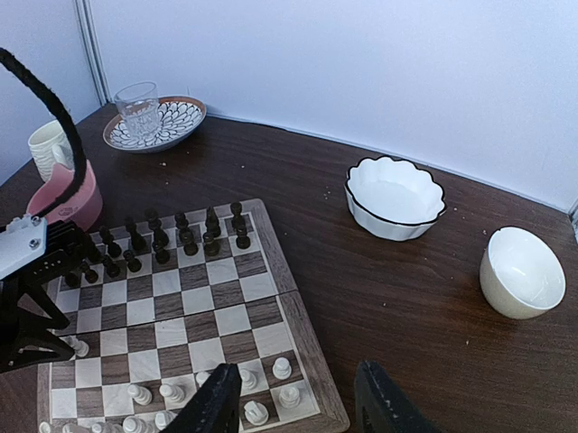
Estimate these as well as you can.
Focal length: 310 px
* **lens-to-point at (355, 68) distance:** 47cm
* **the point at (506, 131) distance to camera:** 43cm
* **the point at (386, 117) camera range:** 51cm
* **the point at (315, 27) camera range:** 45cm
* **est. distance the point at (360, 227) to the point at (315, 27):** 34cm
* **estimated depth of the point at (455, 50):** 39cm
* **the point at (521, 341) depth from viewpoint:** 27cm
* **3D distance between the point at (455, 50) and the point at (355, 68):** 17cm
